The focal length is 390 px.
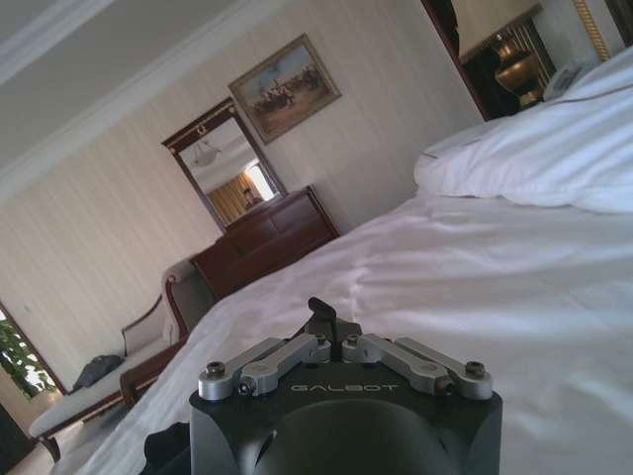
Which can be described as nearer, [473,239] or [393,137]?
[473,239]

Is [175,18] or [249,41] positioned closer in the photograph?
[175,18]

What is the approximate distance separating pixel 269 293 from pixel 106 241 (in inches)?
117.33

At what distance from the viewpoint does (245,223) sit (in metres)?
3.116

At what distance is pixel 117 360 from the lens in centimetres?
348.3

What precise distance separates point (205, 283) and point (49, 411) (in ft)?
5.467

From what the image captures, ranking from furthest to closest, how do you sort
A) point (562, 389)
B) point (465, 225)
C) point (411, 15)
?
point (411, 15) → point (465, 225) → point (562, 389)

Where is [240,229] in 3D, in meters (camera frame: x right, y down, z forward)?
(-0.579, -0.097, 3.127)

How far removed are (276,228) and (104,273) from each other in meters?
1.873

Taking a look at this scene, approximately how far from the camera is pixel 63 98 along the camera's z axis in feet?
9.935

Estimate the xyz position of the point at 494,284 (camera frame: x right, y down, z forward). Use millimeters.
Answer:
(243, 58, 519)

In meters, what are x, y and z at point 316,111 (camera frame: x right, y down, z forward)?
(0.037, -1.131, 3.374)

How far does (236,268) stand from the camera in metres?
3.184

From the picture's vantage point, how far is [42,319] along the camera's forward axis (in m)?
3.824

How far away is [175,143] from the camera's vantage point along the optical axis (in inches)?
134.45

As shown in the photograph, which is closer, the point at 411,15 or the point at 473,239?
the point at 473,239

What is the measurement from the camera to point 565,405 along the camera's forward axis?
0.292 metres

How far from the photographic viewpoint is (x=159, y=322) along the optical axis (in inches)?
142.61

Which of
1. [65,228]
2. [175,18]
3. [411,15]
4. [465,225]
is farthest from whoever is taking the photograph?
[65,228]

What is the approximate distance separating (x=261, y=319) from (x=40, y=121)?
3174mm

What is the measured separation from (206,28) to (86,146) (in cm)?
152.7

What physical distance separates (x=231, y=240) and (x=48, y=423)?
2.149 meters

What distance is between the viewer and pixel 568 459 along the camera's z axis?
256 millimetres
